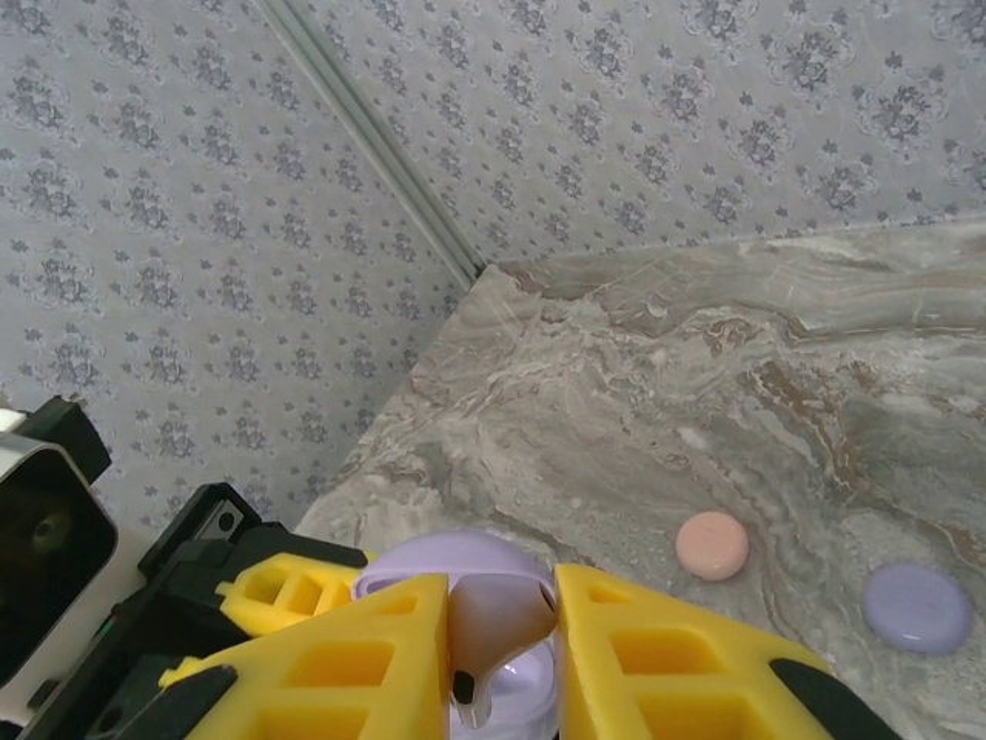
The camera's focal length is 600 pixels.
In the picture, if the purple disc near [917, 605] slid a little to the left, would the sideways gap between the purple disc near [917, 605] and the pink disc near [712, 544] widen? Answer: no
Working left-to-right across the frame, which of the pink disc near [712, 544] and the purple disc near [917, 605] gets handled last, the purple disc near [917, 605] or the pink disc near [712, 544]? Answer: the purple disc
